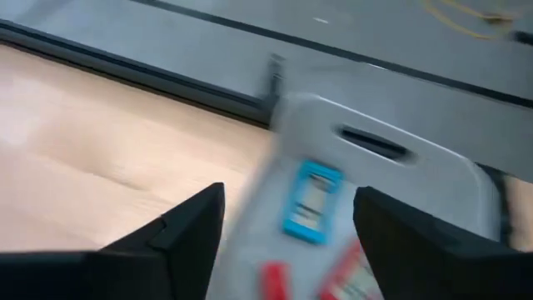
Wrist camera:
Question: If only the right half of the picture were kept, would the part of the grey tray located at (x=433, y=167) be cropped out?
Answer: No.

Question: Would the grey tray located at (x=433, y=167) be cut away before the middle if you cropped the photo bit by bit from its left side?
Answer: No.

